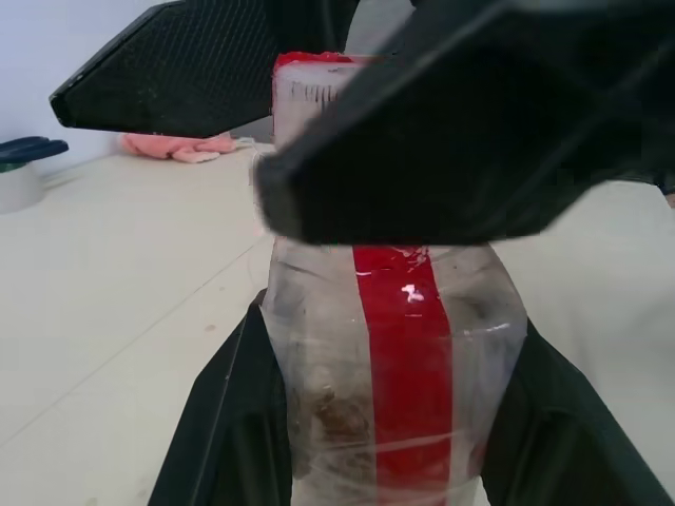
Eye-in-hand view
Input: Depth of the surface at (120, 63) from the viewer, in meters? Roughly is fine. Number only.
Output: 0.08
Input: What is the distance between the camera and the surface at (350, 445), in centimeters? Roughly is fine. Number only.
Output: 6
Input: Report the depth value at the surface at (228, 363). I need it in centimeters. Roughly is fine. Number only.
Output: 6
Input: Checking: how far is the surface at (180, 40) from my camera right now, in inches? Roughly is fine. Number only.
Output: 3
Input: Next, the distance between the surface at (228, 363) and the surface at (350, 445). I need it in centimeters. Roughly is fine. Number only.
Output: 2
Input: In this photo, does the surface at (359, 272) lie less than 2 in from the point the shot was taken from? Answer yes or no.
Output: No
